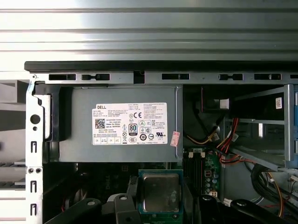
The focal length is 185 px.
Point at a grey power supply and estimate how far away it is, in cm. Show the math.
Pixel: (120, 124)
Opposite edges: (71, 123), (182, 123)
Apparent size = 182 − 71 = 111 px
Physical size ≈ 11.5 cm
Distance from the camera = focal length × physical size / apparent size = 185 × 11.5 / 111 = 19.2 cm
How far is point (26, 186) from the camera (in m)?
0.175
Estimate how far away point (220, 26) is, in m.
0.349
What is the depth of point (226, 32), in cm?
34.9
